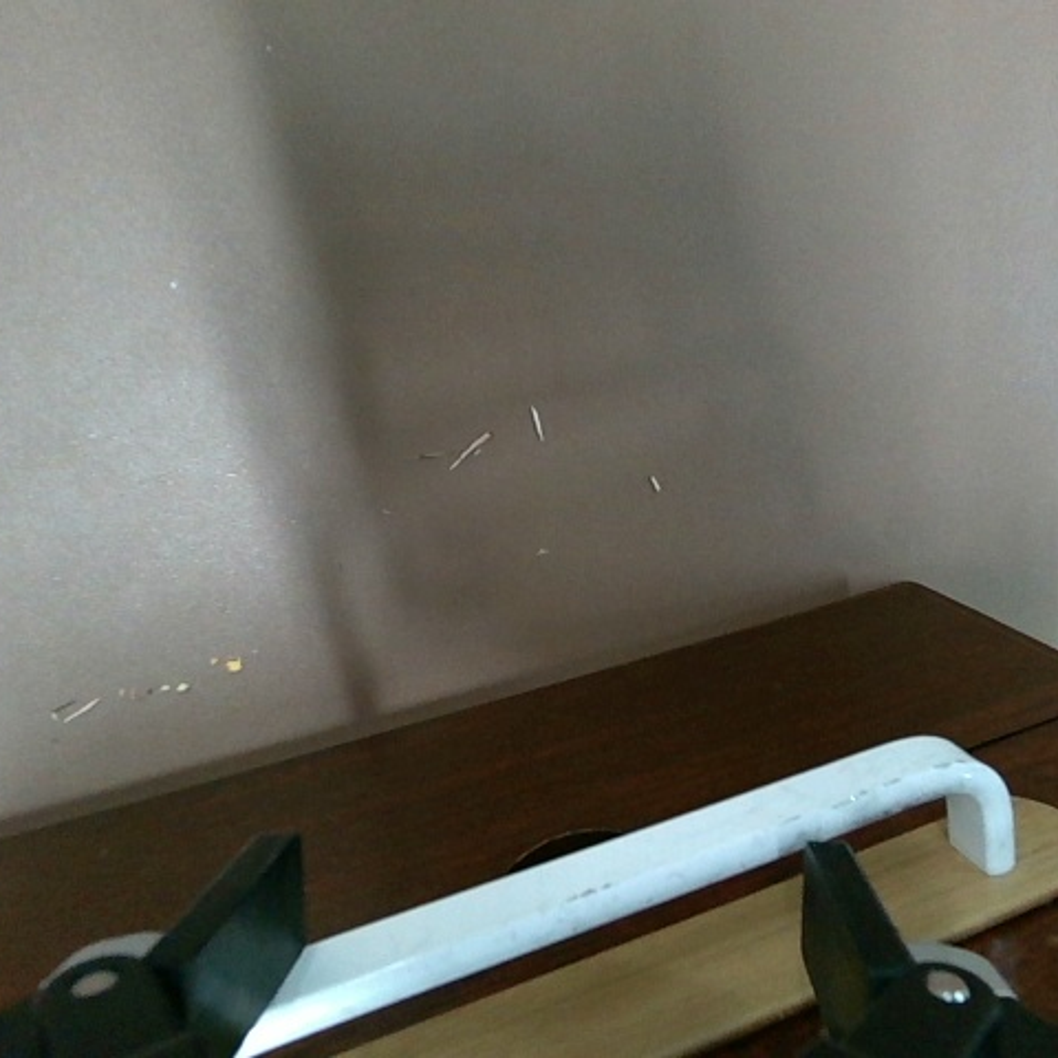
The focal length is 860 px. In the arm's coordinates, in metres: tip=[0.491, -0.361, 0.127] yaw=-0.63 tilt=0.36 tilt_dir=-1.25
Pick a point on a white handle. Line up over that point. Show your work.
White handle: at (369, 968)
Where the gripper would land: (554, 861)
Error right in the image ≈ -0.035 m
Error up in the image ≈ 0.000 m
Image right, in the arm's axes = (cos(yaw), sin(yaw)) = (cos(-0.63), sin(-0.63)) = (0.808, -0.589)
Image up, in the arm's axes = (-sin(yaw), cos(yaw)) = (0.589, 0.808)
Move = error right * image right + error up * image up = -0.035 * (0.808, -0.589) + 0.000 * (0.589, 0.808) = (-0.028, 0.021) m
New position = tip + move = (0.491, -0.361) + (-0.028, 0.021) = (0.463, -0.340) m
Length of the move = sqrt((-0.028)^2 + 0.021^2) = 0.035 m
Lined up before moving (within 0.02 m)? 0.035 >= 0.02, so no
